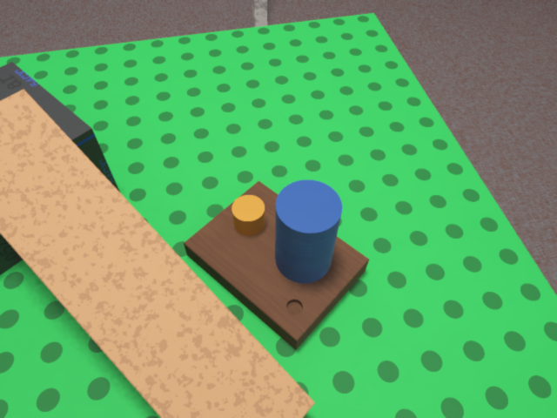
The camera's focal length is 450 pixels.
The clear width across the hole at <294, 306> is 0.4 inches.
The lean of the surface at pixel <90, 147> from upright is 0°.
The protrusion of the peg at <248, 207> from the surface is 0.7 inches.
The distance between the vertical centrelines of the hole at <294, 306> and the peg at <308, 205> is 1.3 inches.
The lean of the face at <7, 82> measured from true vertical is 90°.
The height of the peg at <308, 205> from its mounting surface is 2.2 inches.
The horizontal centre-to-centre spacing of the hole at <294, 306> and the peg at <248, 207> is 2.6 inches.
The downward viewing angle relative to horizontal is 54°.
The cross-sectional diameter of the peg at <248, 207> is 0.8 inches.
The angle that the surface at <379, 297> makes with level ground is 0°.
